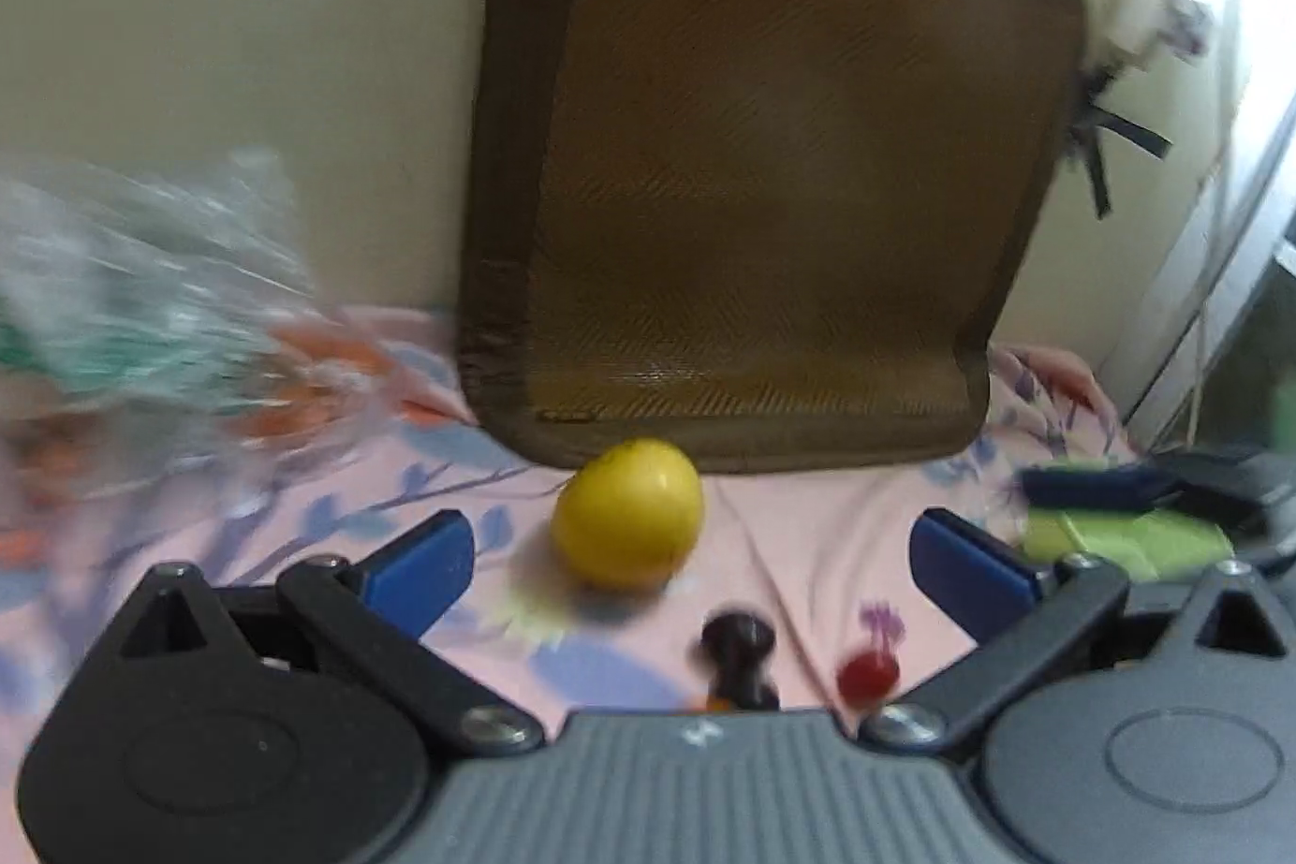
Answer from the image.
Question: How wide is the yellow fruit at 628,514, so I know how far to open the claw?
Answer: About 7 cm across.

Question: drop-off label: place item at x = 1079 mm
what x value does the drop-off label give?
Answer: The label gives x = 1079 mm.

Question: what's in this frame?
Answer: A gripper with open jaws faces several small items on a printed cloth, with a big brown panel standing behind them and a clear plastic bag on the left.

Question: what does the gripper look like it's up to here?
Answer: It seems to be reaching in with open jaws to pick up one of the small items on the cloth.

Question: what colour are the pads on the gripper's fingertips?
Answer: dark blue

